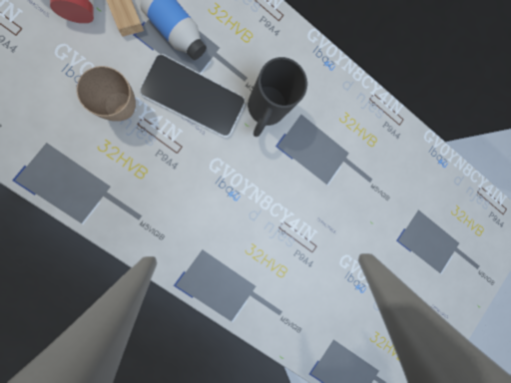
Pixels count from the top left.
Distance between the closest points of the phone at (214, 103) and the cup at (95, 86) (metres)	0.012
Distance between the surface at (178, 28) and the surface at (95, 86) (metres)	0.147
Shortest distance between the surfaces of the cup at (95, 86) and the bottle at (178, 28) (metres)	0.092
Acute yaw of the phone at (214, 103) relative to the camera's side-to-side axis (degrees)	25
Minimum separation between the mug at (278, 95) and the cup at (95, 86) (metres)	0.170
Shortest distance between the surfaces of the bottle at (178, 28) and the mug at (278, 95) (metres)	0.096
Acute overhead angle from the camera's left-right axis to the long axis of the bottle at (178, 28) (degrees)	48
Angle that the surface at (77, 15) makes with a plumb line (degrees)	0
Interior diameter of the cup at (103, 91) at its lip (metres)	0.064
